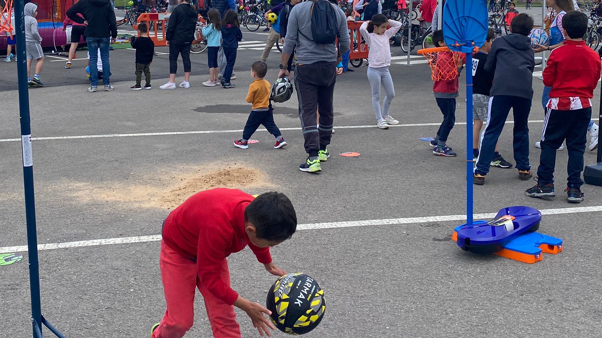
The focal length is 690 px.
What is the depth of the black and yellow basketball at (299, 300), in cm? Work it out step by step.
Opposite edges: (296, 273), (296, 334)
True size ≈ 26.1 cm
Apparent size = 334 - 273 = 61 px
Distance from the camera = focal length * true size / apparent size = 690 * 26.1 / 61 = 295.2 cm
